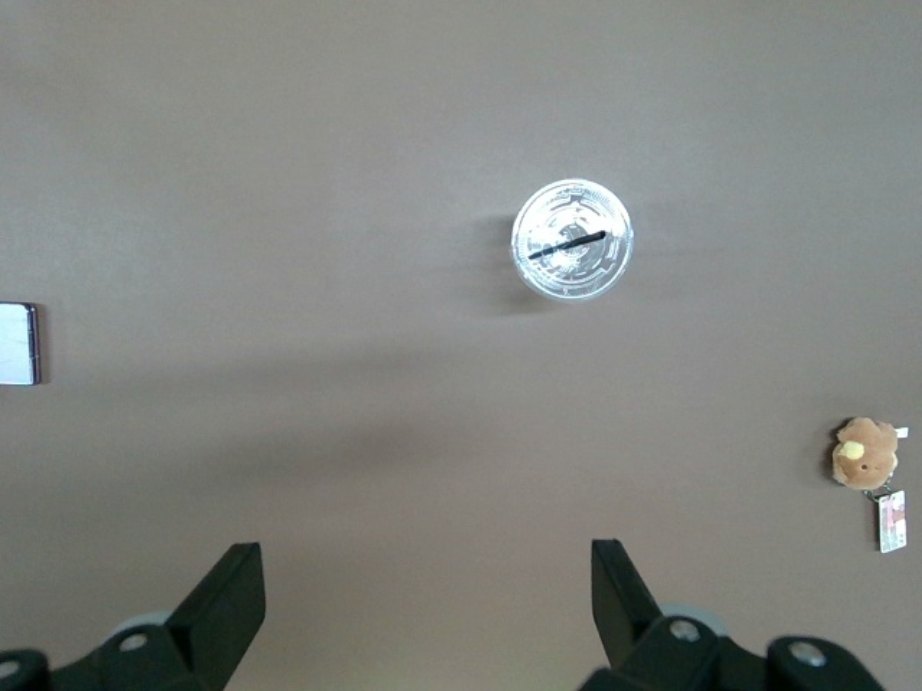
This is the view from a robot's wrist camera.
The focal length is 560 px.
What's the planar correction from the current tool axis to the black straw located at <572, 239>, in cm? Round it. -> The end effector points straight at the black straw located at <572, 239> after shifting 10 centimeters to the right and 11 centimeters up.
How far ahead of your fingertips is the black straw located at <572, 239>, counting only the way the gripper faces, in cm? Round it. -> Projected onto the approach axis, the distance from the fingertips to the black straw located at <572, 239> comes to 30 centimeters.
